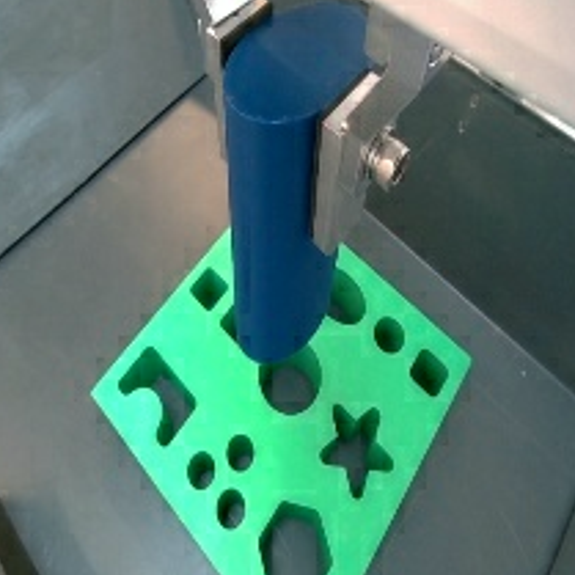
**Which is nearer to us in this shot, the spot at pixel x=570, y=257 or the spot at pixel x=537, y=342?**
the spot at pixel x=570, y=257

**In this image, is the spot at pixel x=281, y=273 over 300 millimetres away from the camera? Reply YES or NO.**
NO

**What depth would a depth sensor at the camera report for the spot at pixel x=218, y=59? A rough figure will do.**
124 millimetres

